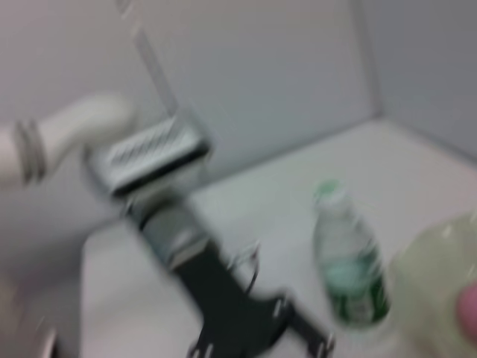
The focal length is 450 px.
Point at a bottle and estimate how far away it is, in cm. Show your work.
Position in the image: (349, 269)
Edges: (315, 261), (377, 248)
Span in pixels = sqrt((377 - 315)**2 + (261 - 248)**2) = 63 px
Real span ~ 5.7 cm
Distance = focal length * real span / span in pixels = 450 * 5.7 / 63 = 40.7 cm
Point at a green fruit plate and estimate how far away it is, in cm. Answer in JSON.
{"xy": [438, 291], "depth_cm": 46.9}
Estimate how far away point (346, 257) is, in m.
0.40
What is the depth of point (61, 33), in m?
0.67
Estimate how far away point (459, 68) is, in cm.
60.0
